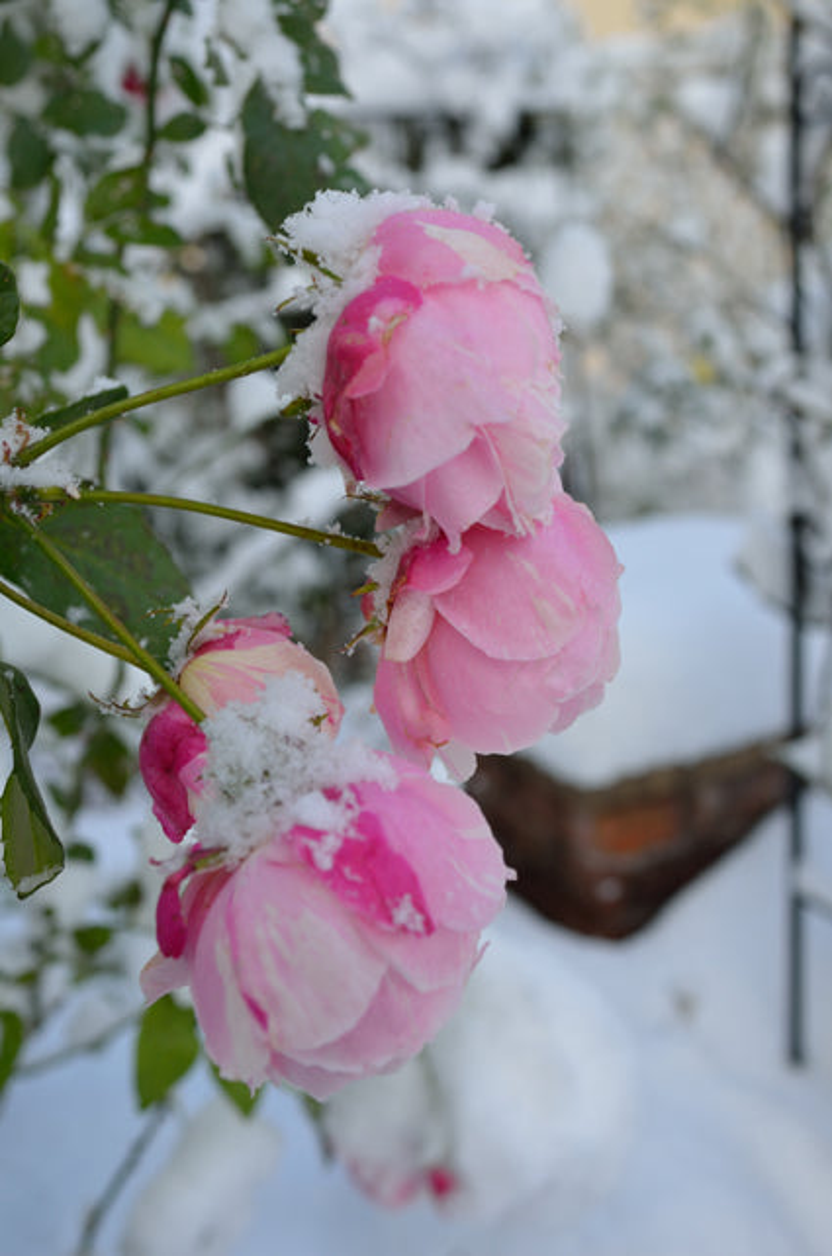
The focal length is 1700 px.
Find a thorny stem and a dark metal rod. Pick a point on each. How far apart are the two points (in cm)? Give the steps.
Thorny stem: at (218, 515), depth ≈ 41.8 cm
Dark metal rod: at (795, 580), depth ≈ 113.8 cm
Gap across the image ≈ 30.2 cm
Depth gap = 113.8 - 41.8 = 72.0 cm
Distance = sqrt(gap across the image^2 + depth gap^2) = sqrt(30.2^2 + 72.0^2) = 78.1 cm
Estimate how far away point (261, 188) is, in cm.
52.8
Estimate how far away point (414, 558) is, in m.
0.415
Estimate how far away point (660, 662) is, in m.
1.373
